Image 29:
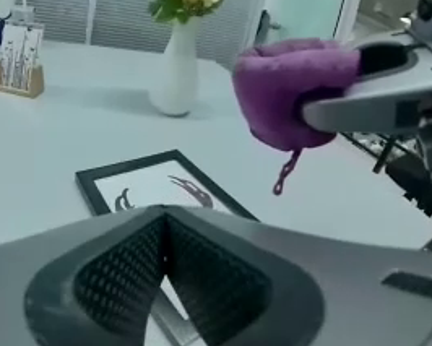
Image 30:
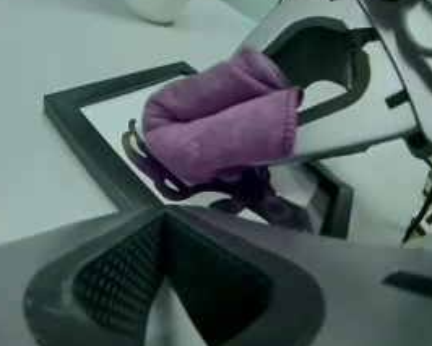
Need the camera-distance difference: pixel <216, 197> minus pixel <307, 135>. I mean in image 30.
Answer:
0.03m
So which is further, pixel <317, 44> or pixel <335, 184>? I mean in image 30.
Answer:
pixel <335, 184>
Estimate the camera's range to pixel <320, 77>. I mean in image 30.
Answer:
0.15m
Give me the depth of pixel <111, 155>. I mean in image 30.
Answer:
0.13m
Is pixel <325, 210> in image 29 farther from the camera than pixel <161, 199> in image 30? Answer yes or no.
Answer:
yes
